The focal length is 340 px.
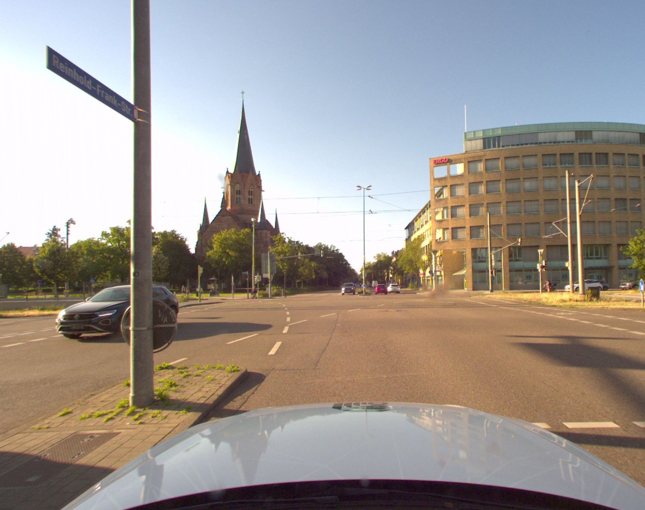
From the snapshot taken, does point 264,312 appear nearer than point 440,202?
Yes

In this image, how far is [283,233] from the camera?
70979 mm

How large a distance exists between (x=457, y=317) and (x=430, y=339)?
484 cm

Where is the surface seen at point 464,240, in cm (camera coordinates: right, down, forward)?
(2315, -232, 5292)

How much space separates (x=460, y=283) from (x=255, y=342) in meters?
61.9

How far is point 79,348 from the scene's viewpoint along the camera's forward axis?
925cm

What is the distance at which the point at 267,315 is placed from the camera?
16.0 meters

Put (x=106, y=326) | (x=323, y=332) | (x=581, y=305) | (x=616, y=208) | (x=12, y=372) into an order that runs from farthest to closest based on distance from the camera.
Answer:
1. (x=616, y=208)
2. (x=581, y=305)
3. (x=106, y=326)
4. (x=323, y=332)
5. (x=12, y=372)

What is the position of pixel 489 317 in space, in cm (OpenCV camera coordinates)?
(624, 228, 1190)

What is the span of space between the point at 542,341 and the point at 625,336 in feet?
7.61

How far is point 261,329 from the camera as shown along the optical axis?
11.1 meters

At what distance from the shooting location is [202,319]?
15061mm

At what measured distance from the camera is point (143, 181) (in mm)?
4502

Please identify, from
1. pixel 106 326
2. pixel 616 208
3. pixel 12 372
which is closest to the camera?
pixel 12 372

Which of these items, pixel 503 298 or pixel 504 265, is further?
pixel 504 265

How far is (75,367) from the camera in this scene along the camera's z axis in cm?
707

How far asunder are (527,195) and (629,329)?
4905 centimetres

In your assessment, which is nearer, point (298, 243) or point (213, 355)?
point (213, 355)

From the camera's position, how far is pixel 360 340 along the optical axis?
8.26m

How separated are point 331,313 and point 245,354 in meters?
8.67

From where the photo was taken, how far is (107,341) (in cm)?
1007

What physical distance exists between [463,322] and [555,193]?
167 ft

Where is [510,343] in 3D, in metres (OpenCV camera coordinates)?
(4.19, 1.94, 7.04)
